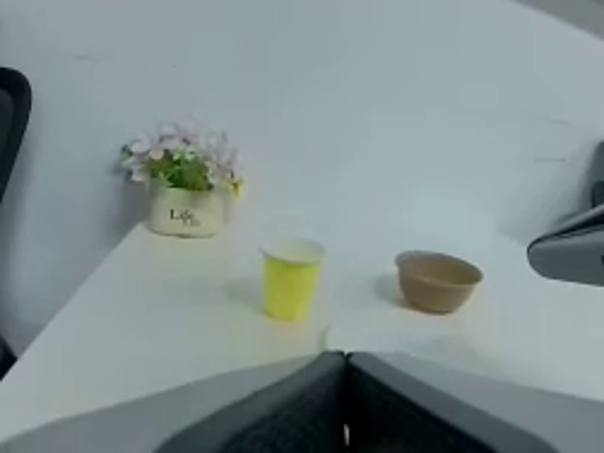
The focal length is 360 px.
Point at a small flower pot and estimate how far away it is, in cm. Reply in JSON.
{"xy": [186, 215], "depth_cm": 55.6}
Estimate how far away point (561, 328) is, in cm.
40.1
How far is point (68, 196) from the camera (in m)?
0.60
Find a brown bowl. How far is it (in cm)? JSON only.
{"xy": [427, 287], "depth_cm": 41.8}
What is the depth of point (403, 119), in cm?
74.5
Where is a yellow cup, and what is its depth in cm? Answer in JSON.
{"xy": [282, 304], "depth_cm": 36.7}
